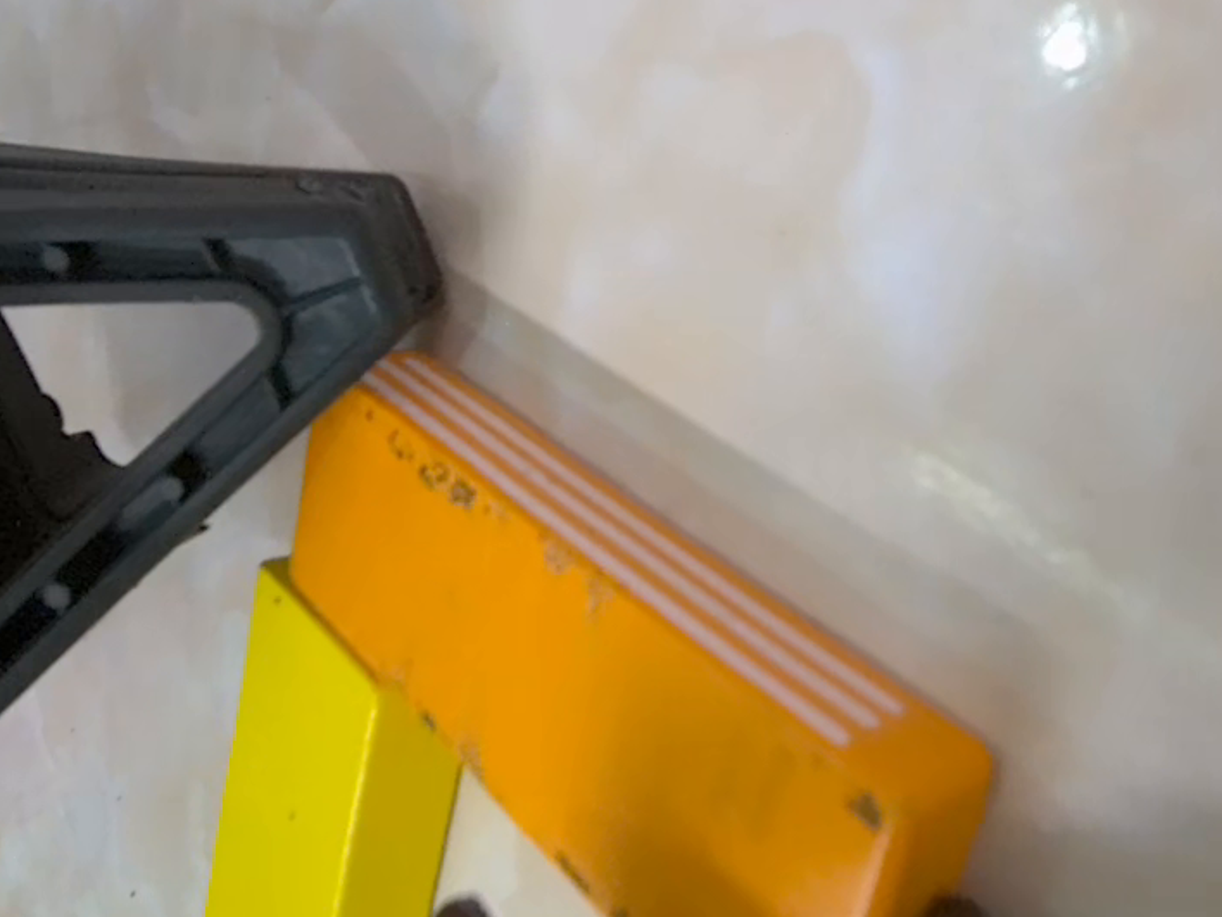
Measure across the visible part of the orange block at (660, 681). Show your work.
True span ≈ 3.3 cm
Edge pixels: (514, 822), (758, 588)
Span in pixels = sqrt((758 - 514)^2 + (822 - 588)^2) = 338 px
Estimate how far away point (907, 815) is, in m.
0.09
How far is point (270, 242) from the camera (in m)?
0.13
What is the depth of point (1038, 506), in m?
0.09
